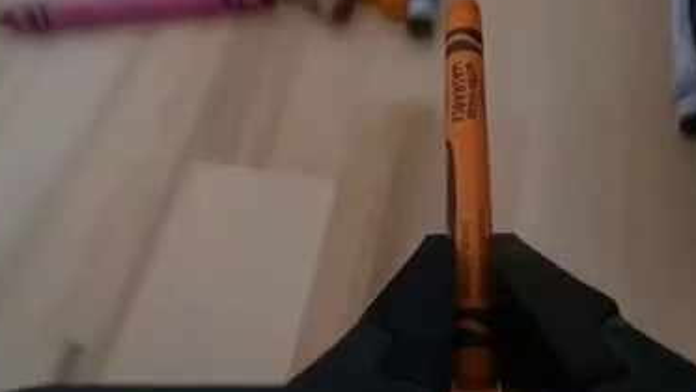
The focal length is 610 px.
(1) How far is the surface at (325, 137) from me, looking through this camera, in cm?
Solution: 16.5 centimeters
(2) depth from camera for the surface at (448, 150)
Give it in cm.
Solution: 11.6 centimeters
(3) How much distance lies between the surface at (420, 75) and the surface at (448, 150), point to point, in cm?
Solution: 5.9 centimeters
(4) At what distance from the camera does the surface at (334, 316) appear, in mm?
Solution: 142 millimeters
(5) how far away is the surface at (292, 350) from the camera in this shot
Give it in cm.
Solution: 14.0 centimeters
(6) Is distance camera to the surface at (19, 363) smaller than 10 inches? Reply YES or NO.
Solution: YES
